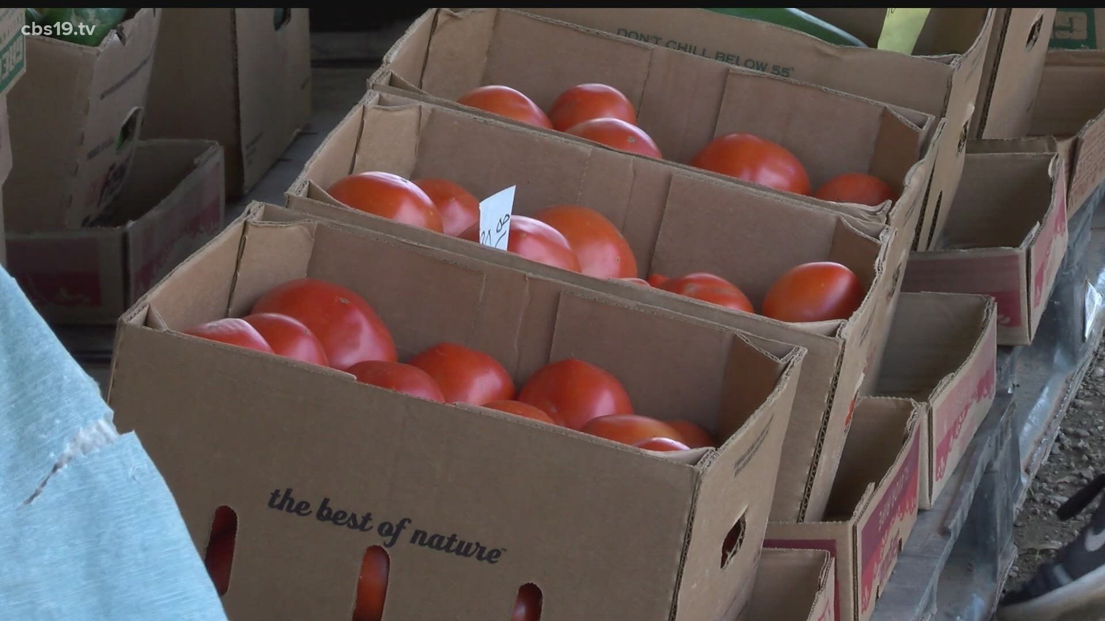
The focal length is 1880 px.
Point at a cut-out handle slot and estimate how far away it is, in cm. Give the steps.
Position in the image: (372, 585)
Opposite edges: (366, 620), (379, 546)
Span in the image = sqrt((379 - 366)^2 + (620 - 546)^2) = 75 px
Physical span ≈ 4.4 cm
Depth = focal length * physical span / span in the image = 1880 * 4.4 / 75 = 110.3 cm
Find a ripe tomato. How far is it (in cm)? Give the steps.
Position in the image: (332, 319)
Opposite edges: (273, 287), (395, 353)
Span in the image = sqrt((395 - 273)^2 + (353 - 287)^2) = 139 px
Physical span ≈ 9.0 cm
Depth = focal length * physical span / span in the image = 1880 * 9.0 / 139 = 121.7 cm
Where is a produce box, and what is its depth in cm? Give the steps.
Position in the image: (452, 447)
Opposite edges: (115, 380), (767, 496)
Span in the image = sqrt((767 - 115)^2 + (496 - 380)^2) = 662 px
Physical span ≈ 38.5 cm
Depth = focal length * physical span / span in the image = 1880 * 38.5 / 662 = 109.3 cm
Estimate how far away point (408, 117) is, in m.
1.44
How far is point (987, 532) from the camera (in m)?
1.63
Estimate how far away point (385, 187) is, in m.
1.34
